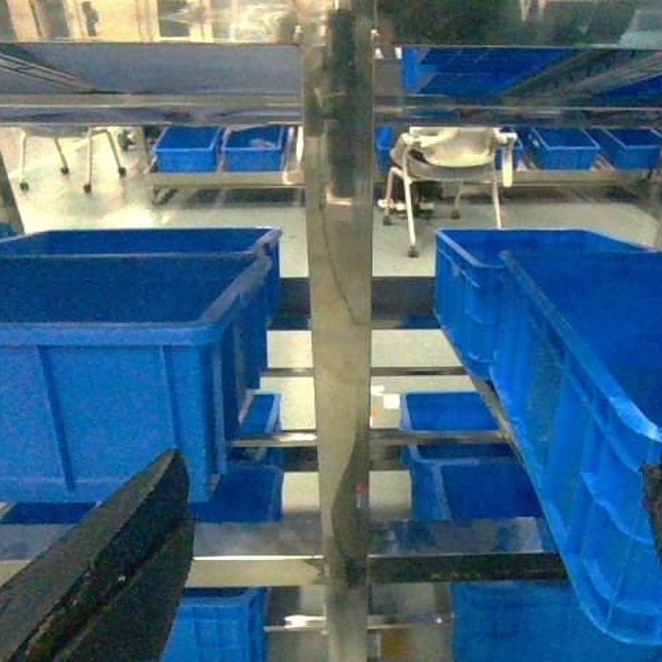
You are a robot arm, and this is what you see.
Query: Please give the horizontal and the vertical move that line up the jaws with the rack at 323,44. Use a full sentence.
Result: The end effector points straight at the rack at 323,44 after shifting 3.2 centimeters to the left and 5.8 centimeters up.
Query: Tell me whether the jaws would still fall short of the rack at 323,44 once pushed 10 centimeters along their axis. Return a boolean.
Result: True
